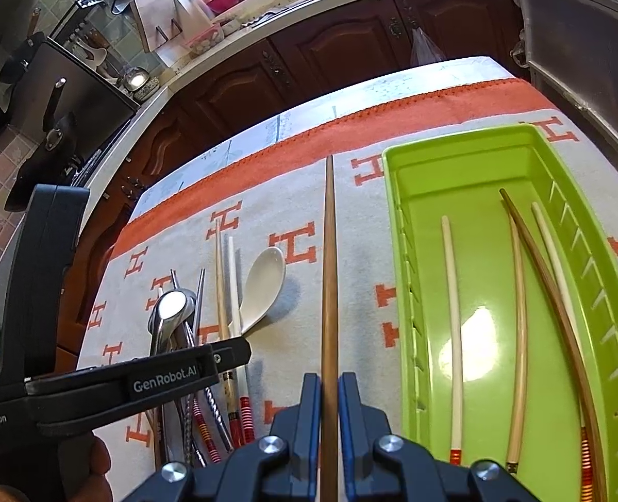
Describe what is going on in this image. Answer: Dark gripper fingers are positioned around a brown wooden chopstick above a table with a white and orange patterned cloth. On the right, a lime green plastic tray holds several chopsticks, while a bunch of spoons and more chopsticks sits on the left. Dark wooden cabinets and a counter with cooking items are visible in the background.
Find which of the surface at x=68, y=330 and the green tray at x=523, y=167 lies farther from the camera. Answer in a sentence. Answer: Ranking the surface at x=68, y=330 and the green tray at x=523, y=167 by depth, the farther comes out as the surface at x=68, y=330.
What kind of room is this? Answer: A kitchen.
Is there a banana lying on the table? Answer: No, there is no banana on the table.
